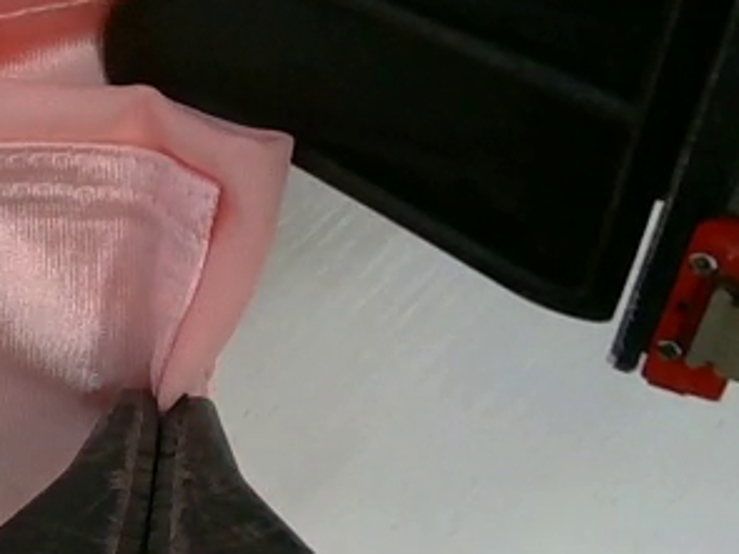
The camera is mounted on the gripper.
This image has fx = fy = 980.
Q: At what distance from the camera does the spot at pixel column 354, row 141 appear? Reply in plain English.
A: Maybe 12.4 centimeters.
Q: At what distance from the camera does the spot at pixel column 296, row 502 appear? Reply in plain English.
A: Maybe 19.2 centimeters.
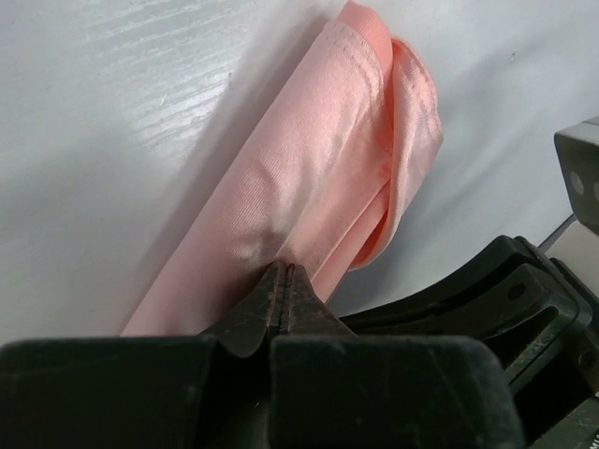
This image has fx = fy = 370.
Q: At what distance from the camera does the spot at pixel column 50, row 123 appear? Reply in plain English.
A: Maybe 8.6 centimeters.
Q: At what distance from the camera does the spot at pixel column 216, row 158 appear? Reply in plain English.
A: Maybe 11.6 centimeters.
